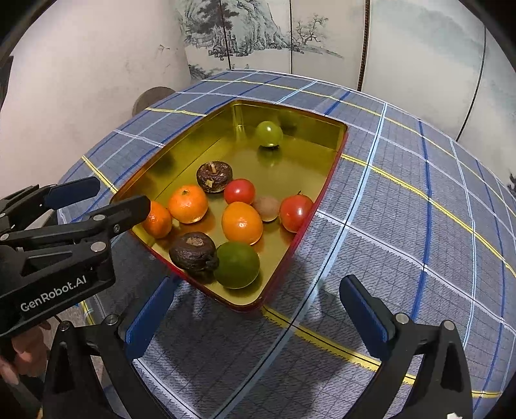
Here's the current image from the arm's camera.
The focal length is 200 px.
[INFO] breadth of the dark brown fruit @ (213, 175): 0.04 metres.
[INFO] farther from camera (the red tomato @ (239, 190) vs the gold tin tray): The gold tin tray.
